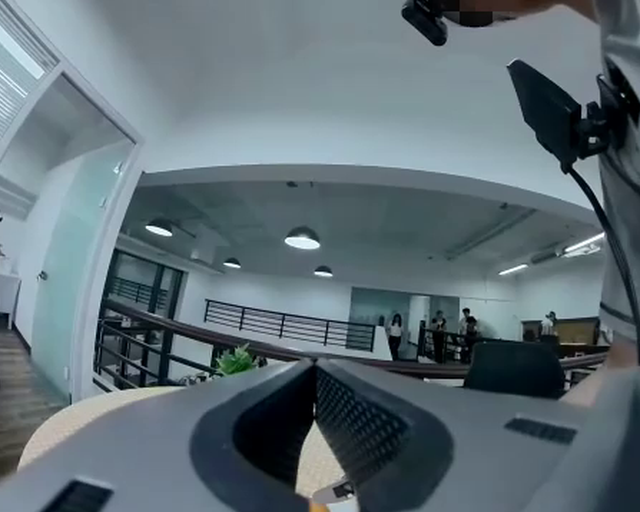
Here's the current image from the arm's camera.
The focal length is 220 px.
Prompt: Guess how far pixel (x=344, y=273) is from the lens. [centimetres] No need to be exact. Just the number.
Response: 696

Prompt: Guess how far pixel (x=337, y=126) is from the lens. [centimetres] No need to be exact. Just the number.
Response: 143

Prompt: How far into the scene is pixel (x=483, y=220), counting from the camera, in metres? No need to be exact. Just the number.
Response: 4.42

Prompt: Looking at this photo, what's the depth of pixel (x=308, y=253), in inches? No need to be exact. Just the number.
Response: 286

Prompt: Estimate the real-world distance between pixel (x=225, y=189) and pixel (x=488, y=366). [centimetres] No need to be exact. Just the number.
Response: 492

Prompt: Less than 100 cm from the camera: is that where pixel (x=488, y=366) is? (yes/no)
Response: Yes

